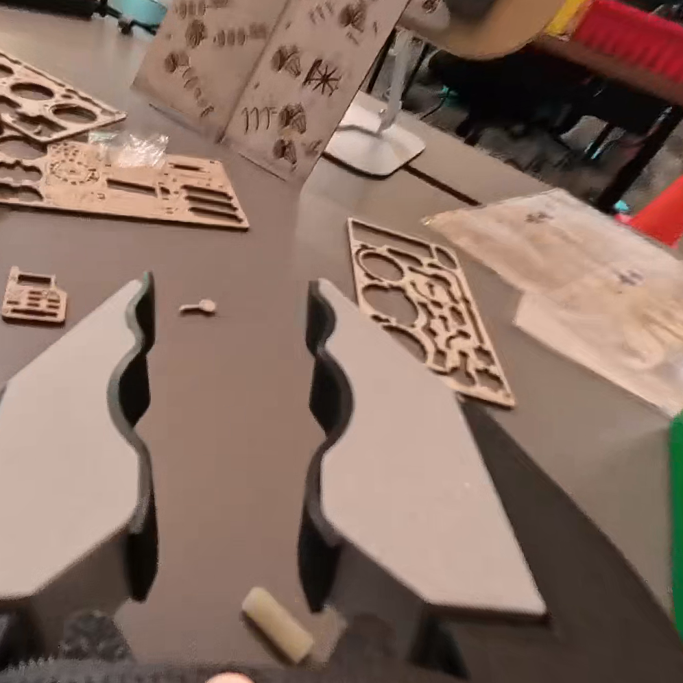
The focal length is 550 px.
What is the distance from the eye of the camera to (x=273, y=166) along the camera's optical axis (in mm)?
447

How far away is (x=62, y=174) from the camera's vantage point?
1.068 ft

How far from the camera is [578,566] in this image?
0.243 ft

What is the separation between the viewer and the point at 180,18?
42.8cm

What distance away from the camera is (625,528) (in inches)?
12.09

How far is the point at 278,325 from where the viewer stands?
310 mm

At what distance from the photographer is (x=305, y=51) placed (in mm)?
431

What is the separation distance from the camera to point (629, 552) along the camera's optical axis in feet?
0.971

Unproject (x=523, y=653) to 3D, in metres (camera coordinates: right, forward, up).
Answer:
(0.018, 0.064, -0.032)

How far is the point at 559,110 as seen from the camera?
227.8 cm
